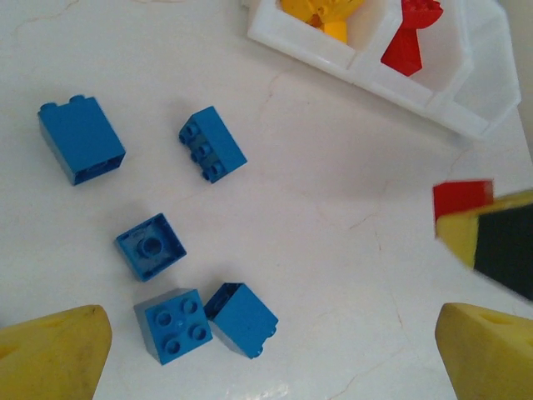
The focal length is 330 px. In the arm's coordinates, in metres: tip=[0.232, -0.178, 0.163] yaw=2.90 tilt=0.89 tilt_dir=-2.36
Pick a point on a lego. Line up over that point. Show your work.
Lego: at (151, 246)
Going straight down, the gripper lands at: (167, 307)
Gap right in the image ≈ -0.008 m
Gap up in the image ≈ 0.037 m
Image right, in the arm's axes = (cos(yaw), sin(yaw)) = (cos(2.90), sin(2.90)) = (-0.971, 0.239)
Image up, in the arm's axes = (-sin(yaw), cos(yaw)) = (-0.239, -0.971)
Move = gap right × image right + gap up × image up = -0.008 × (-0.971, 0.239) + 0.037 × (-0.239, -0.971) = (-0.001, -0.038) m
Target = tip + move = (0.232, -0.178) + (-0.001, -0.038) = (0.231, -0.216) m
Length of the move = √((-0.001)² + (-0.038)²) = 0.038 m
Lined up before the move (within 0.02 m)? 0.038 ≥ 0.02, so no
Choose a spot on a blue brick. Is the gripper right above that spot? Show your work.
Blue brick: at (80, 137)
Going straight down, the gripper lands at: (167, 307)
Gap right in the image ≈ -0.055 m
Gap up in the image ≈ 0.095 m
Image right, in the arm's axes = (cos(yaw), sin(yaw)) = (cos(2.90), sin(2.90)) = (-0.971, 0.239)
Image up, in the arm's axes = (-sin(yaw), cos(yaw)) = (-0.239, -0.971)
Move = gap right × image right + gap up × image up = -0.055 × (-0.971, 0.239) + 0.095 × (-0.239, -0.971) = (0.031, -0.105) m
Target = tip + move = (0.232, -0.178) + (0.031, -0.105) = (0.263, -0.283) m
Length of the move = √(0.031² + (-0.105)²) = 0.109 m
Lined up (within 0.02 m)? 0.109 ≥ 0.02, so no
